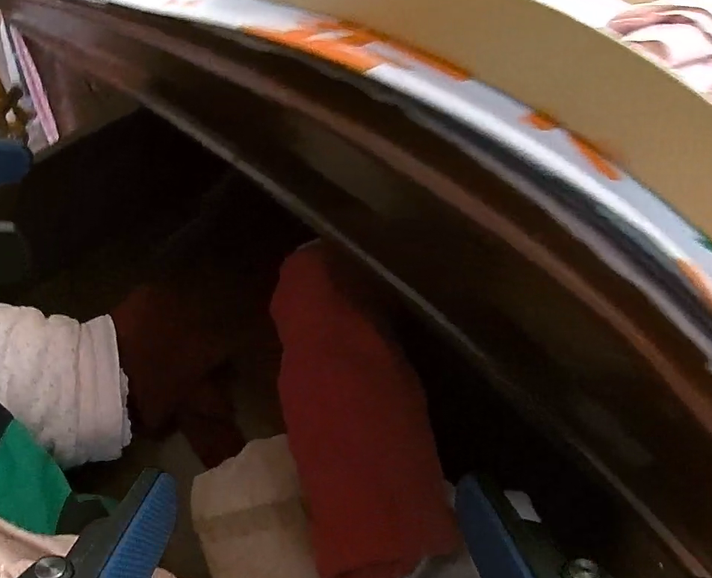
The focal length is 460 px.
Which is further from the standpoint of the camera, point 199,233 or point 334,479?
point 199,233

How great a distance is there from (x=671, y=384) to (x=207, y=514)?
150mm

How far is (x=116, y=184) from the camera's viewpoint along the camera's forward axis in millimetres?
247

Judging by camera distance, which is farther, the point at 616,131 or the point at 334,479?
the point at 334,479

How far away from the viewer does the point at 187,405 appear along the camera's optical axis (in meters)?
0.19

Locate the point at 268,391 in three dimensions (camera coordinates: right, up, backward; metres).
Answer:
(-0.039, -0.046, -0.201)

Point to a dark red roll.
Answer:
(354, 437)

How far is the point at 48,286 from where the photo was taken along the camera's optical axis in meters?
0.23

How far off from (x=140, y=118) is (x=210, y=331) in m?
0.15

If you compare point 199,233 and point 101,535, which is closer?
point 101,535

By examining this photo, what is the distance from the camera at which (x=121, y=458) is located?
0.580 feet

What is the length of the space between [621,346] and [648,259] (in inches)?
0.68

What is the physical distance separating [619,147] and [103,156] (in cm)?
26.0

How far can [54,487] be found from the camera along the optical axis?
0.414 feet

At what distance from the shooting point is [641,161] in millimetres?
86

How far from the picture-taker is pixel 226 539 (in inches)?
5.48

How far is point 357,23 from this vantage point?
122mm

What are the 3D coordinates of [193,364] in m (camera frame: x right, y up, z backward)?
(-0.074, -0.033, -0.198)
